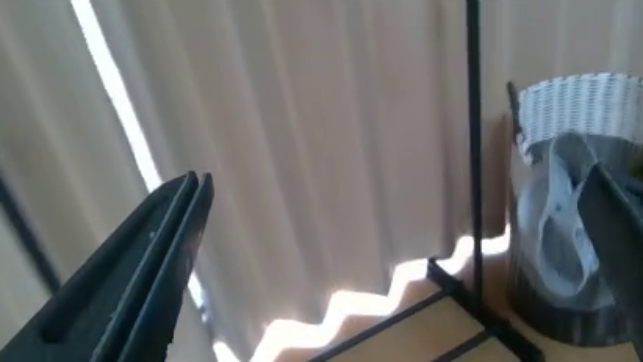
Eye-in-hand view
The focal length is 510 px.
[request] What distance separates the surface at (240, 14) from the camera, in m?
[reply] Approx. 0.875 m
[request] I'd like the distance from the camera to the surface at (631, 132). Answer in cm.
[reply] Approx. 115.4 cm
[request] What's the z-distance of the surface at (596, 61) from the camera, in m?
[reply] Approx. 1.291 m
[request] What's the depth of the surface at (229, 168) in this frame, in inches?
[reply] Approx. 39.7 in
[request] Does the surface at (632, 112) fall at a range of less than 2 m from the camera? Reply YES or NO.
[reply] YES
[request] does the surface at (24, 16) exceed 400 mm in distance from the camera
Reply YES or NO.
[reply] YES
